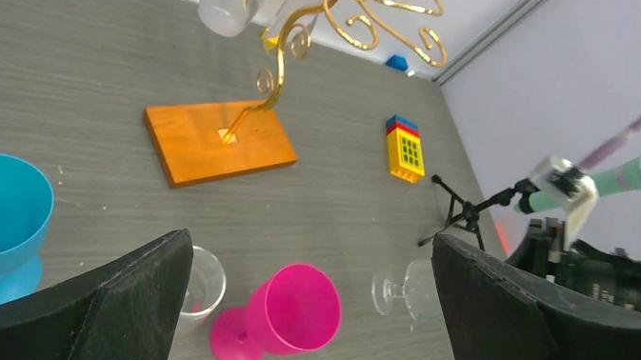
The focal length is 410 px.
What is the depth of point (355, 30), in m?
0.924
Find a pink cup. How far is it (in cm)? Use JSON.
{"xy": [286, 325], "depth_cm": 45.4}
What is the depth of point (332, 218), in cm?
68.5
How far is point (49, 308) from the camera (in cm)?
8.0
